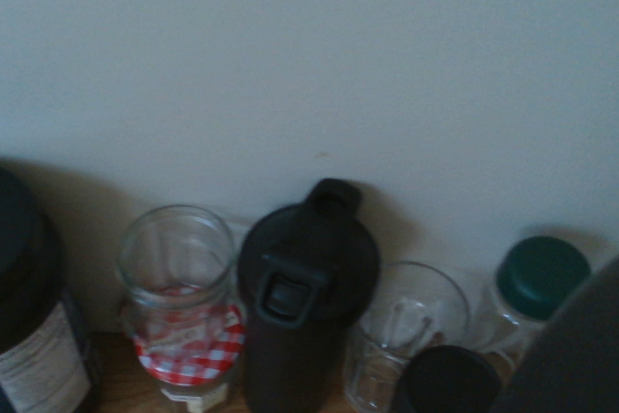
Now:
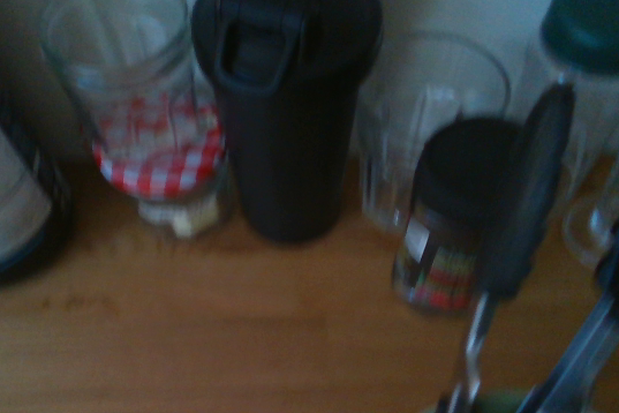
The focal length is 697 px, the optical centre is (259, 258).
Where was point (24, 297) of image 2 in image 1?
out of view
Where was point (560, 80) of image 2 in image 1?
[506, 316]
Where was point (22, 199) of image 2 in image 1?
[69, 385]
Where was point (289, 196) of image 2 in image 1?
[292, 389]
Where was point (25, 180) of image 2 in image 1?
[74, 369]
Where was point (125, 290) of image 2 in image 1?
out of view
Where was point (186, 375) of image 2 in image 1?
out of view
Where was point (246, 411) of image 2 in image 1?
out of view
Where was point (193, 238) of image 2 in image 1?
out of view
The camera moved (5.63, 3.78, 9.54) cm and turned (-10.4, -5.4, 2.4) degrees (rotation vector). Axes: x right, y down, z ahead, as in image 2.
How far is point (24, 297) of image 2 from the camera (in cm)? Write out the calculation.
In image 1: out of view, so can't triangulate
Depth by eye ≈ 47.9 cm
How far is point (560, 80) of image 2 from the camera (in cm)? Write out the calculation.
In image 1: (506, 316)
Lens distortion: small
Without the rotation = (506, 316) rotated by (10.4, 5.4, -2.4) degrees = (583, 177)
Parallax in y = 177 − 80 = 97 px
Pixels from centre = 177 − 258 = -81 px
Depth = (focal length × move down − pixels from centre × move ahead) / parallax = (697 × 3.78 − (-81) × 9.54) / 97 = (2634.66 − (-772.74)) / 97 = 3407.4 / 97 = 35.1 cm
